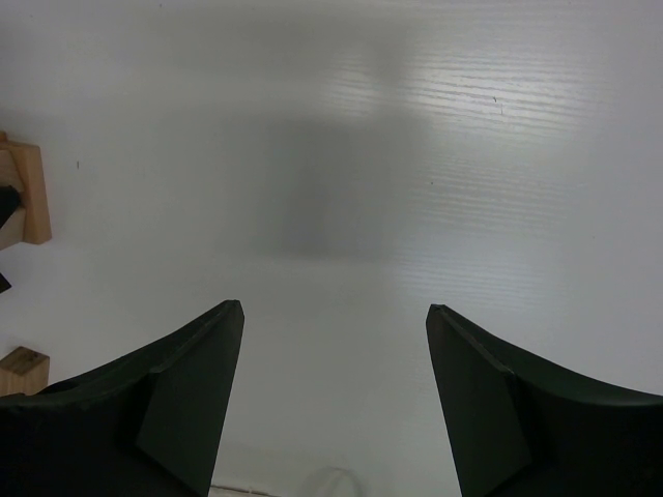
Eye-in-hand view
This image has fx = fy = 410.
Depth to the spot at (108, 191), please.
roughly 0.303 m
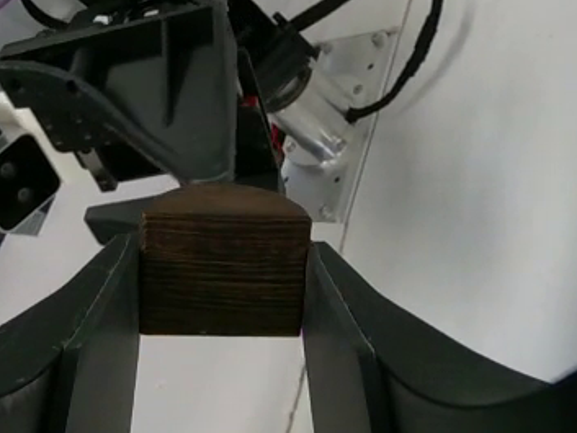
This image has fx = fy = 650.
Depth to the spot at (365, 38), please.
roughly 0.626 m
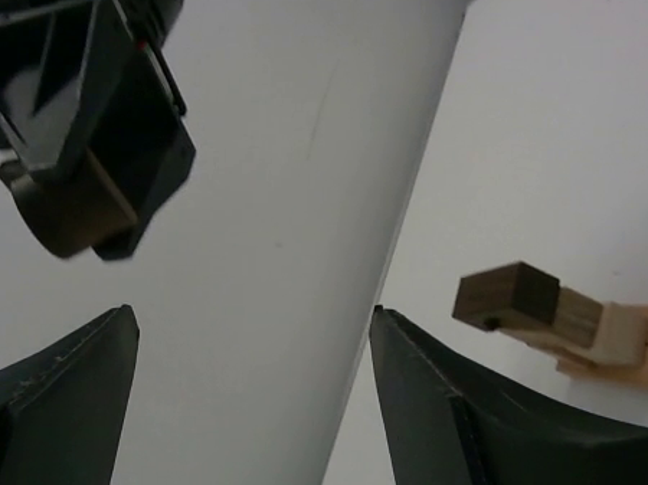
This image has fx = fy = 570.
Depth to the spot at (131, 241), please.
roughly 0.205 m
